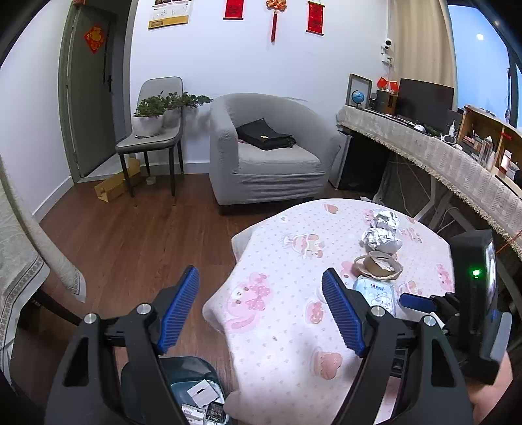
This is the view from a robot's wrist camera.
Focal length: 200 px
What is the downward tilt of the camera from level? 35 deg
